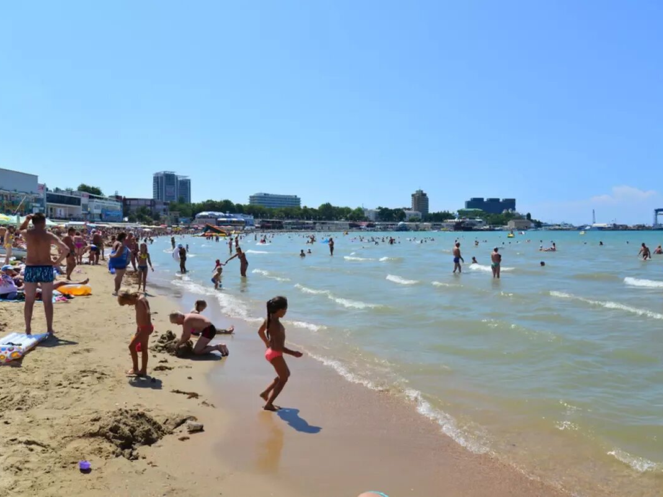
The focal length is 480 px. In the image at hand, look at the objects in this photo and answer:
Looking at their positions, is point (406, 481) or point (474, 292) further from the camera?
point (474, 292)

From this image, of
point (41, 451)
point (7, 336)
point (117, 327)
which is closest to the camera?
point (41, 451)

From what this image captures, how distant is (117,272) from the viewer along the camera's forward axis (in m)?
12.9

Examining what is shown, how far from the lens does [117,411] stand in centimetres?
453

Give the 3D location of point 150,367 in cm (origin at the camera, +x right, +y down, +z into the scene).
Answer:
(-246, 163, 655)

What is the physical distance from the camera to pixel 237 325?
419 inches

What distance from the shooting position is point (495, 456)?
4444 mm

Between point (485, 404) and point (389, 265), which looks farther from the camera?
point (389, 265)

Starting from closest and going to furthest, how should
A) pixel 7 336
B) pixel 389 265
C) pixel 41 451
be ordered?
1. pixel 41 451
2. pixel 7 336
3. pixel 389 265

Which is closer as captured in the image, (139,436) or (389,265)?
(139,436)

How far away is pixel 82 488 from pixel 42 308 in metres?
7.43

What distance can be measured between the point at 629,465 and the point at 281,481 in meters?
3.11

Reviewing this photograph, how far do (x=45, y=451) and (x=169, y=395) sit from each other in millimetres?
1899

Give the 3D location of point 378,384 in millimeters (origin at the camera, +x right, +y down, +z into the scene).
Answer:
(640, 1849, 6511)

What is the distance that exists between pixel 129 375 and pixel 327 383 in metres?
2.51

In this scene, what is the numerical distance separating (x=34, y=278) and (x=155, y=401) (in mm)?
2876

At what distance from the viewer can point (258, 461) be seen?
4.13 meters

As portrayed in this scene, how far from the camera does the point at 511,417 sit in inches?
210

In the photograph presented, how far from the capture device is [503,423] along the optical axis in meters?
5.19

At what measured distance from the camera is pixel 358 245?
230ft

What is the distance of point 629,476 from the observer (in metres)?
4.12

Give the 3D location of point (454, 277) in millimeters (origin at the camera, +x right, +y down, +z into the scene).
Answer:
(5712, 1340, 22185)

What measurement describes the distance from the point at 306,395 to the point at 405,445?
5.75ft
